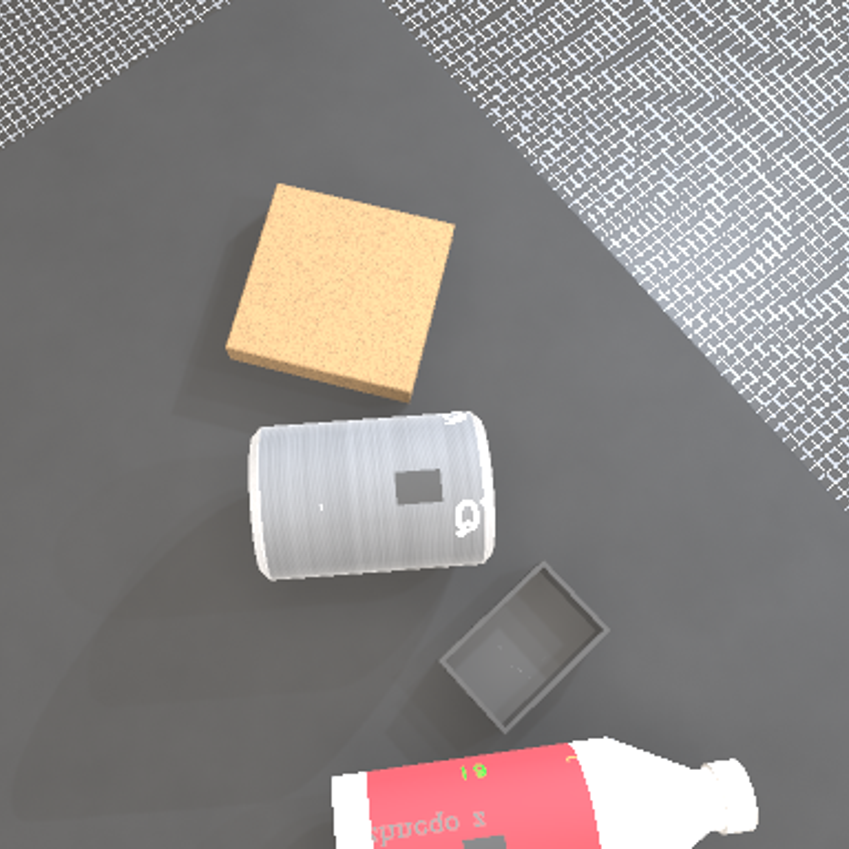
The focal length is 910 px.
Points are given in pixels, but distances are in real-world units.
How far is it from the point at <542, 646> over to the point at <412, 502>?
11.5 cm
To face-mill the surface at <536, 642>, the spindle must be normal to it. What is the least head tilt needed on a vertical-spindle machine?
0°
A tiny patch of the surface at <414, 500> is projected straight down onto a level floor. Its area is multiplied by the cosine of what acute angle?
16°
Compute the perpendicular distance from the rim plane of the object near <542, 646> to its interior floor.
1.7 cm
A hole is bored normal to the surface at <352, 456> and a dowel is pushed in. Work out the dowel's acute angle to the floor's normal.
20°
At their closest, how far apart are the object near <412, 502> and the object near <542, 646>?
2.1 cm
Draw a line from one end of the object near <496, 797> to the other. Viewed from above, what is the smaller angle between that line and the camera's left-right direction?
9°
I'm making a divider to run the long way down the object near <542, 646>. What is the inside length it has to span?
6.7 cm
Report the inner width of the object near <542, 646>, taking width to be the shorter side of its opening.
4.1 cm
